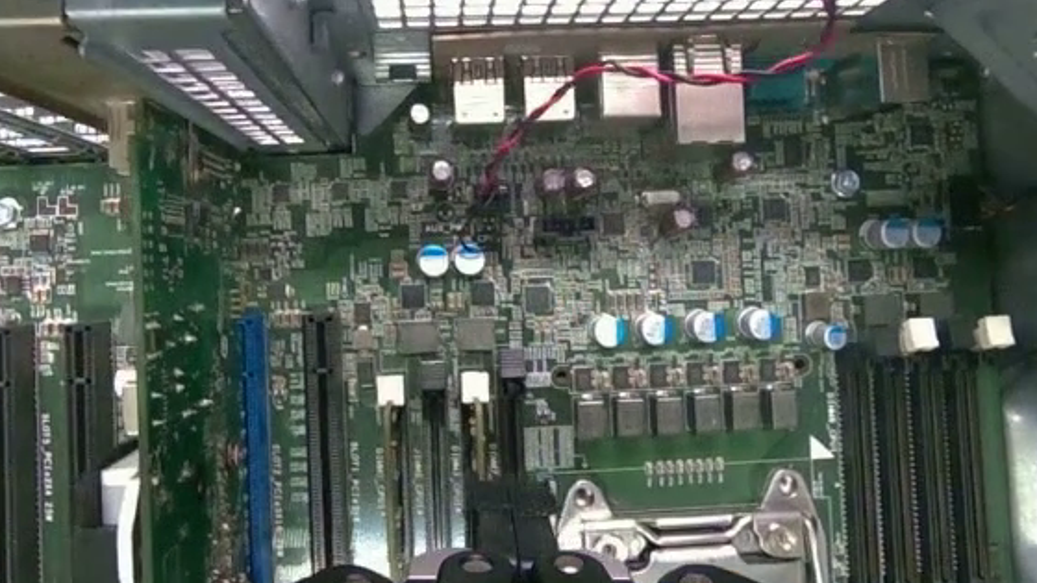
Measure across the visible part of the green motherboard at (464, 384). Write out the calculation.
Physical size ≈ 26.0 cm
Edges: (36, 405), (990, 360)
Apparent size = sqrt((990 - 36)^2 + (405 - 360)^2) = 955 px
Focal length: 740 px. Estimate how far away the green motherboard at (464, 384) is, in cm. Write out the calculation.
Distance = focal length * physical size / apparent size = 740 * 26.0 / 955 = 20.1 cm
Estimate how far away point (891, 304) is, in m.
0.20
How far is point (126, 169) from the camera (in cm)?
13.0
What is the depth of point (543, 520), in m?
0.14
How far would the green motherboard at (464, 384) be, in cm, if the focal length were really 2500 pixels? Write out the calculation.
Distance = focal length * physical size / apparent size = 2500 * 26.0 / 955 = 68.1 cm
